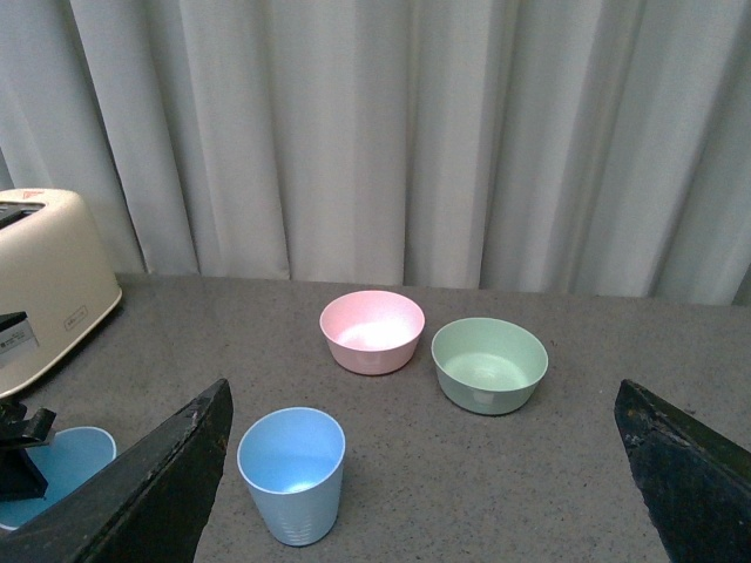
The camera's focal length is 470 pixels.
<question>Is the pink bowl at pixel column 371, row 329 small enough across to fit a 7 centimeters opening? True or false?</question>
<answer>False</answer>
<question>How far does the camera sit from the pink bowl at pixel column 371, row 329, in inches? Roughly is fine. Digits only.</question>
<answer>23</answer>
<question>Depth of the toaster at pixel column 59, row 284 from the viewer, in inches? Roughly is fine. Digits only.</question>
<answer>20</answer>
